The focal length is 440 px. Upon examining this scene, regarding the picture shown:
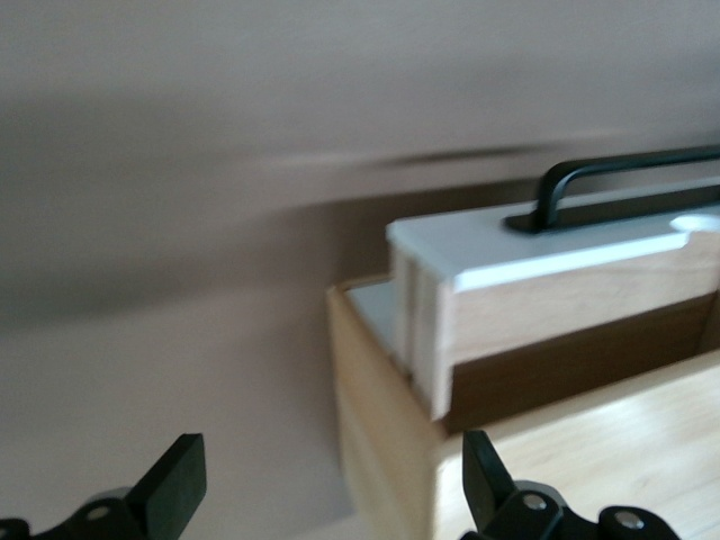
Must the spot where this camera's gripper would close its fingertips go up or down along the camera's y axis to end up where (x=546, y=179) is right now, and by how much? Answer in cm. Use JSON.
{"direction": "up", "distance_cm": 11.5}

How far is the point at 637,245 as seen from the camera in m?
0.237

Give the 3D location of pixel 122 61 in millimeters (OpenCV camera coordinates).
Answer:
(-152, -135, 273)

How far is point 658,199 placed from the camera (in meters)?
0.282

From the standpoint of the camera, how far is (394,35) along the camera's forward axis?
0.323m

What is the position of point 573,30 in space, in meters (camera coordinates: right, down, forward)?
(0.180, -0.210, 0.371)

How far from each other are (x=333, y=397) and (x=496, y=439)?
0.817ft

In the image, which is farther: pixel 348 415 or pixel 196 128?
pixel 348 415

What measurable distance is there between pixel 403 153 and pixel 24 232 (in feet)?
0.929

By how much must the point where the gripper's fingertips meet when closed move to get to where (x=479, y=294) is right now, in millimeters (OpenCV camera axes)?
(76, -51, 82)

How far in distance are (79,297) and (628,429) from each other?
39.0 cm

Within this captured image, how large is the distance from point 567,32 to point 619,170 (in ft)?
0.627

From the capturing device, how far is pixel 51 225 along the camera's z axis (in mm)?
297

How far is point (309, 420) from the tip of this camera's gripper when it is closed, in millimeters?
307

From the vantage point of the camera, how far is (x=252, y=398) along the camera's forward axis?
41.7 centimetres

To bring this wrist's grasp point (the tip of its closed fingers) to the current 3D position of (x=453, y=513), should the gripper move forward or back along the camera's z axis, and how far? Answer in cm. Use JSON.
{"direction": "forward", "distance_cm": 7.6}

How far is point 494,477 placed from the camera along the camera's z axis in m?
0.117

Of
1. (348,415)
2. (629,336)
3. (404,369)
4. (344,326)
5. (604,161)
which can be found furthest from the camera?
(348,415)

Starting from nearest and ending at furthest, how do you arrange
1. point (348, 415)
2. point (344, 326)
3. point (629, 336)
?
point (629, 336)
point (344, 326)
point (348, 415)

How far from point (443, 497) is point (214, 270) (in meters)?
0.237

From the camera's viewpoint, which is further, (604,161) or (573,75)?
(573,75)

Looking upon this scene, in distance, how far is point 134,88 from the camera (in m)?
0.281

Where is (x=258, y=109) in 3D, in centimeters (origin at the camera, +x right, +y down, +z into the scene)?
(-7.6, -11.9, 31.2)

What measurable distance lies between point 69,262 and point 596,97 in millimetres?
470

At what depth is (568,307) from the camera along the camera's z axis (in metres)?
0.279

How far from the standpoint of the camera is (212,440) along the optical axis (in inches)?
16.60

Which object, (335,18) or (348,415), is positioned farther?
(348,415)
